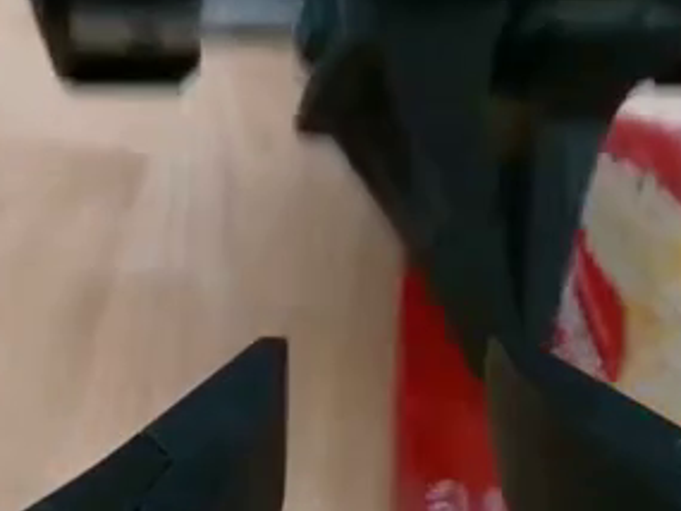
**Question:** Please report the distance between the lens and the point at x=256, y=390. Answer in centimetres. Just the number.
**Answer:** 8.7

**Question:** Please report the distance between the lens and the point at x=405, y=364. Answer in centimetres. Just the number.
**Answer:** 19.1

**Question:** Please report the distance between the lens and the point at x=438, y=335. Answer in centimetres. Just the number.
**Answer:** 19.6

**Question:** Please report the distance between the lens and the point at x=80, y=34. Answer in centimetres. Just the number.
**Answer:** 15.3

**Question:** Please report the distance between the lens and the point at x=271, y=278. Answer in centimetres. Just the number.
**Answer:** 20.7

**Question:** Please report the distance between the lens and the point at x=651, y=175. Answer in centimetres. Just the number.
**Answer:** 24.7

